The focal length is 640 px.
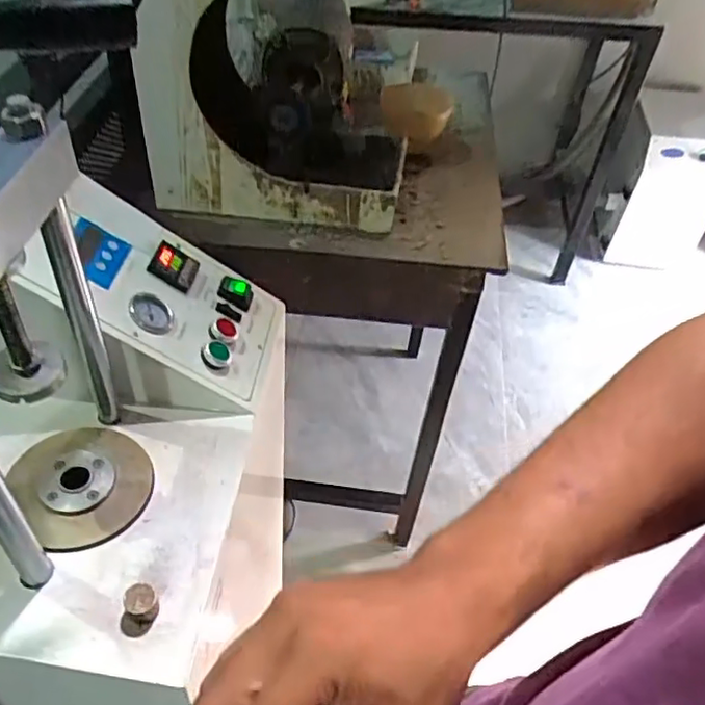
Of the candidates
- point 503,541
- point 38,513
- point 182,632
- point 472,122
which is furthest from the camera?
point 472,122

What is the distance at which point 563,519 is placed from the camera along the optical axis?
301 mm

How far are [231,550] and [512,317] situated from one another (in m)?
1.191

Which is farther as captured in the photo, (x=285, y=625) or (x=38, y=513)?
(x=38, y=513)

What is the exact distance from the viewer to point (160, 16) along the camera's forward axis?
2.648 ft

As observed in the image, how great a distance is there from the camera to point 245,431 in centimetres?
61.6

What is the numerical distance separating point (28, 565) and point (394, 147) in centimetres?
86.1

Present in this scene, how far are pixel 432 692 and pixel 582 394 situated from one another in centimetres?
177.1

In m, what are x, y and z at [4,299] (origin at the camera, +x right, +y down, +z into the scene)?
(-0.229, -0.034, 0.407)

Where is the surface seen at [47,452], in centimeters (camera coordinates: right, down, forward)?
(-28.7, 9.4, 57.0)

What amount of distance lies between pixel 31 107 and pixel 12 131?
20mm

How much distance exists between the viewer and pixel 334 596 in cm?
25.1

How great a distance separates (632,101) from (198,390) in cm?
171.4

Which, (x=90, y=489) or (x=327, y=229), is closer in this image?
(x=90, y=489)

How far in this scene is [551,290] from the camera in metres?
2.183

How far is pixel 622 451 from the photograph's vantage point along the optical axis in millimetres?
321

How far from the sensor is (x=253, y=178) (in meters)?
0.929

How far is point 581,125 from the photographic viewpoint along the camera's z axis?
2260 millimetres

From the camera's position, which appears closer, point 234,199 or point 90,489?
point 90,489

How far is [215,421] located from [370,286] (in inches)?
16.24

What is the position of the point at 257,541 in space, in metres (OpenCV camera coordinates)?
(-0.207, 0.408, 1.336)

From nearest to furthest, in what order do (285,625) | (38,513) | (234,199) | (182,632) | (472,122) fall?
(285,625)
(182,632)
(38,513)
(234,199)
(472,122)

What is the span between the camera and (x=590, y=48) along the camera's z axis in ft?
6.482
